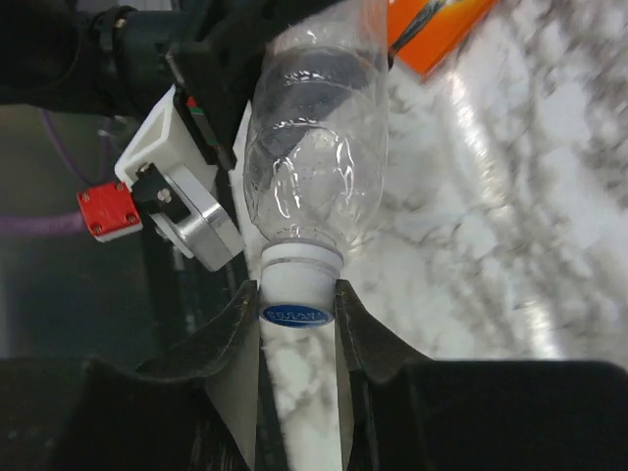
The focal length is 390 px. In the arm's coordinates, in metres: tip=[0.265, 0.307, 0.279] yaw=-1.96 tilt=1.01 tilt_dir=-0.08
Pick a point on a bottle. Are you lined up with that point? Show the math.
Bottle: at (315, 156)
Going straight down, the gripper lands at: (300, 288)
Error right in the image: about 0.008 m
Error up in the image: about 0.050 m
Image right, in the arm's axes = (cos(yaw), sin(yaw)) = (cos(-1.96), sin(-1.96)) = (-0.379, -0.925)
Image up, in the arm's axes = (-sin(yaw), cos(yaw)) = (0.925, -0.379)
Move = error right * image right + error up * image up = 0.008 * (-0.379, -0.925) + 0.050 * (0.925, -0.379) = (0.043, -0.026) m
New position = tip + move = (0.265, 0.307) + (0.043, -0.026) = (0.308, 0.281) m
Distance to move = sqrt(0.043^2 + (-0.026)^2) = 0.050 m
Lined up (within 0.02 m)? 0.050 >= 0.02, so no
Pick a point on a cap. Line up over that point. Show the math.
Cap: at (299, 270)
Going straight down, the gripper lands at: (300, 288)
Error right in the image: about 0.006 m
Error up in the image: about 0.007 m
Image right, in the arm's axes = (cos(yaw), sin(yaw)) = (cos(-1.96), sin(-1.96)) = (-0.379, -0.925)
Image up, in the arm's axes = (-sin(yaw), cos(yaw)) = (0.925, -0.379)
Move = error right * image right + error up * image up = 0.006 * (-0.379, -0.925) + 0.007 * (0.925, -0.379) = (0.004, -0.008) m
New position = tip + move = (0.265, 0.307) + (0.004, -0.008) = (0.269, 0.299) m
Distance to move = sqrt(0.004^2 + (-0.008)^2) = 0.009 m
Lined up before moving (within 0.02 m)? 0.009 < 0.02, so yes
